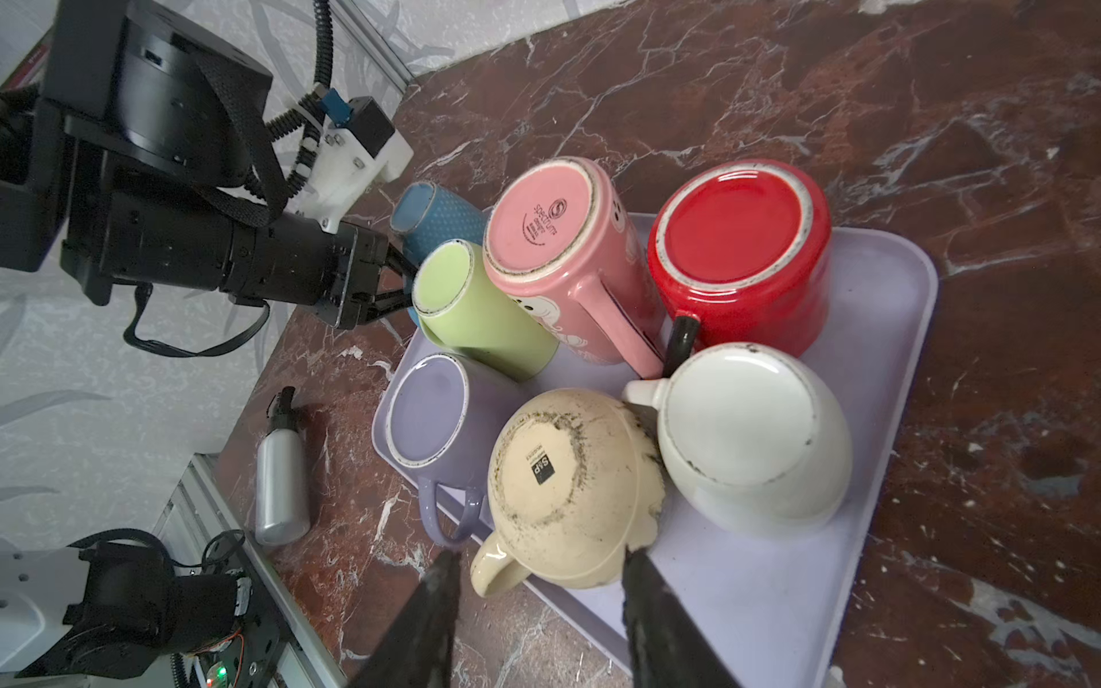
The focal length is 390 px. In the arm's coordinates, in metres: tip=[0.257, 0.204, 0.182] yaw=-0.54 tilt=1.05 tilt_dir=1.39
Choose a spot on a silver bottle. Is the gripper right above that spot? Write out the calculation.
Silver bottle: pixel (280, 476)
Spot straight below the gripper: (687, 563)
Error right in the image ≈ -0.401 m
Error up in the image ≈ 0.081 m
Image right, in the arm's axes = (cos(yaw), sin(yaw)) = (cos(-0.54), sin(-0.54)) = (0.858, -0.514)
Image up, in the arm's axes = (-sin(yaw), cos(yaw)) = (0.514, 0.858)
Move = error right × image right + error up × image up = -0.401 × (0.858, -0.514) + 0.081 × (0.514, 0.858) = (-0.302, 0.276) m
Goal = tip + move = (0.257, 0.204) + (-0.302, 0.276) = (-0.045, 0.480) m
Length of the move = √((-0.302)² + 0.276²) = 0.409 m
Lined up (within 0.02 m)? 0.409 ≥ 0.02, so no
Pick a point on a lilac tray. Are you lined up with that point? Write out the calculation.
Lilac tray: pixel (744, 572)
Spot straight below the gripper: (687, 563)
Error right in the image ≈ 0.029 m
Error up in the image ≈ -0.005 m
Image right, in the arm's axes = (cos(yaw), sin(yaw)) = (cos(-0.54), sin(-0.54)) = (0.858, -0.514)
Image up, in the arm's axes = (-sin(yaw), cos(yaw)) = (0.514, 0.858)
Move = error right × image right + error up × image up = 0.029 × (0.858, -0.514) + (-0.005) × (0.514, 0.858) = (0.022, -0.019) m
Goal = tip + move = (0.257, 0.204) + (0.022, -0.019) = (0.279, 0.185) m
Length of the move = √(0.022² + (-0.019)²) = 0.029 m
Lined up (within 0.02 m)? 0.029 ≥ 0.02, so no
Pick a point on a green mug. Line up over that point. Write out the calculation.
Green mug: pixel (476, 310)
Spot straight below the gripper: (687, 563)
Error right in the image ≈ -0.092 m
Error up in the image ≈ 0.143 m
Image right, in the arm's axes = (cos(yaw), sin(yaw)) = (cos(-0.54), sin(-0.54)) = (0.858, -0.514)
Image up, in the arm's axes = (-sin(yaw), cos(yaw)) = (0.514, 0.858)
Move = error right × image right + error up × image up = -0.092 × (0.858, -0.514) + 0.143 × (0.514, 0.858) = (-0.005, 0.170) m
Goal = tip + move = (0.257, 0.204) + (-0.005, 0.170) = (0.252, 0.374) m
Length of the move = √((-0.005)² + 0.170²) = 0.170 m
Lined up already (within 0.02 m)? 0.170 ≥ 0.02, so no
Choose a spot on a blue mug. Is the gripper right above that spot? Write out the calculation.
Blue mug: pixel (434, 214)
Spot straight below the gripper: (687, 563)
Error right in the image ≈ -0.128 m
Error up in the image ≈ 0.231 m
Image right, in the arm's axes = (cos(yaw), sin(yaw)) = (cos(-0.54), sin(-0.54)) = (0.858, -0.514)
Image up, in the arm's axes = (-sin(yaw), cos(yaw)) = (0.514, 0.858)
Move = error right × image right + error up × image up = -0.128 × (0.858, -0.514) + 0.231 × (0.514, 0.858) = (0.009, 0.264) m
Goal = tip + move = (0.257, 0.204) + (0.009, 0.264) = (0.266, 0.468) m
Length of the move = √(0.009² + 0.264²) = 0.264 m
Lined up (within 0.02 m)? 0.264 ≥ 0.02, so no
